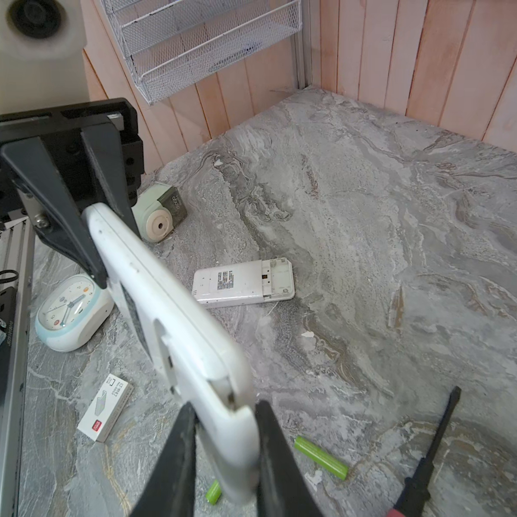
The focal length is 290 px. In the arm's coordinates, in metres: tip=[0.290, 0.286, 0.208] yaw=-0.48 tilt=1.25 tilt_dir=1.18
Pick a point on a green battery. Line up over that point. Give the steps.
Green battery: at (305, 446)
Spot straight below the gripper: (219, 417)
Error right in the picture ≈ 0.022 m
Error up in the picture ≈ 0.029 m (as if seen from straight overhead; perspective puts the point's pixel below the landing spot)
Picture right, in the arm's axes = (cos(yaw), sin(yaw)) = (cos(-0.48), sin(-0.48)) = (0.887, -0.462)
Picture up, in the arm's axes = (-sin(yaw), cos(yaw)) = (0.462, 0.887)
Move = error right · picture right + error up · picture up = 0.022 · (0.887, -0.462) + 0.029 · (0.462, 0.887) = (0.033, 0.016) m
Goal = tip + move = (0.290, 0.286) + (0.033, 0.016) = (0.323, 0.302) m
Distance to move = √(0.033² + 0.016²) = 0.037 m
Lined up already (within 0.02 m)? 0.037 ≥ 0.02, so no
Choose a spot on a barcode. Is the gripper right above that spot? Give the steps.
Barcode: at (225, 277)
Spot straight below the gripper: (219, 417)
Error right in the picture ≈ -0.042 m (as if seen from straight overhead; perspective puts the point's pixel right of the landing spot)
Error up in the picture ≈ 0.207 m
Picture right, in the arm's axes = (cos(yaw), sin(yaw)) = (cos(-0.48), sin(-0.48)) = (0.887, -0.462)
Picture up, in the arm's axes = (-sin(yaw), cos(yaw)) = (0.462, 0.887)
Move = error right · picture right + error up · picture up = -0.042 · (0.887, -0.462) + 0.207 · (0.462, 0.887) = (0.058, 0.203) m
Goal = tip + move = (0.290, 0.286) + (0.058, 0.203) = (0.348, 0.489) m
Distance to move = √(0.058² + 0.203²) = 0.211 m
Lined up (within 0.02 m)? 0.211 ≥ 0.02, so no
